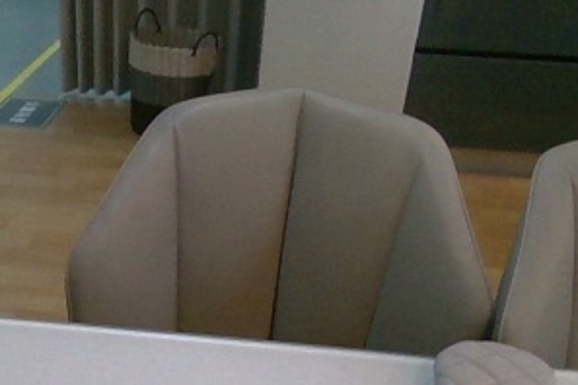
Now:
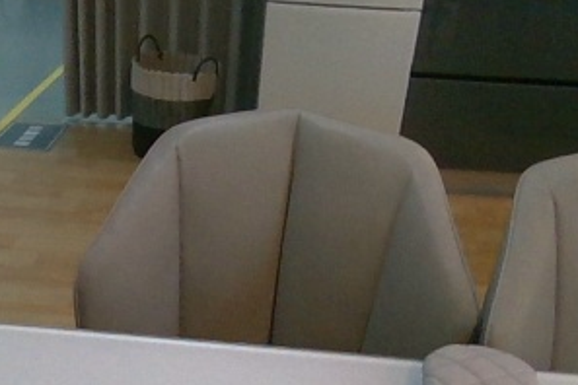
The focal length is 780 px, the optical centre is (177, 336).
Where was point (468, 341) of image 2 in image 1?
[481, 336]
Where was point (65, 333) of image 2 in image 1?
[55, 327]
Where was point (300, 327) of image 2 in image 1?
[303, 318]
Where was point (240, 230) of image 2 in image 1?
[241, 217]
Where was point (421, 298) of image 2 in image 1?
[431, 290]
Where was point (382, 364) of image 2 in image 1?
[391, 361]
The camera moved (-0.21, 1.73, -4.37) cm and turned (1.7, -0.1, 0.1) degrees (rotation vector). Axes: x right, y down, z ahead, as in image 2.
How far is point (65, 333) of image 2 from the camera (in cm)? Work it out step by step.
Same point in image 1: (55, 327)
Lens distortion: small
Without the rotation = (55, 327) rotated by (-1.7, 0.1, -0.1) degrees = (56, 350)
Shift in y = 350 - 333 = 17 px
Pixels from centre = 350 - 336 = 14 px
Depth = (focal length * move down - pixels from centre * move ahead) / shift = (780 * 1.73 - 14 * (-4.37)) / 17 = (1349.4 - (-61.18)) / 17 = 1410.58 / 17 = 83.0 cm
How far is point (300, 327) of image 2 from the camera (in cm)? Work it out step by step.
Same point in image 1: (303, 318)
Lens distortion: small
Without the rotation = (303, 318) rotated by (-1.7, 0.1, -0.1) degrees = (304, 341)
Shift in y = 341 - 327 = 14 px
Pixels from centre = 341 - 336 = 5 px
Depth = (focal length * move down - pixels from centre * move ahead) / shift = (780 * 1.73 - 5 * (-4.37)) / 14 = (1349.4 - (-21.85)) / 14 = 1371.25 / 14 = 97.9 cm
